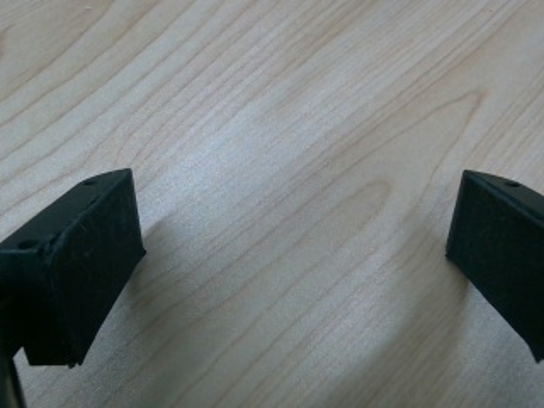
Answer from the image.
**What's the z-distance of the point at (386, 162) from the camera?**
11.1 cm.

**I want to know how far the point at (427, 235) is from the camera.**
10.2 cm.

**please estimate depth for the point at (189, 107)**
11.8 cm.

**For this image, determine the depth of the point at (306, 164).**
11.1 cm.

**How far does the camera sit from the point at (456, 130)?**
11.6 cm.

**Taking depth into account, what's the distance between the point at (427, 235) and the point at (441, 130)?**
3.6 cm.

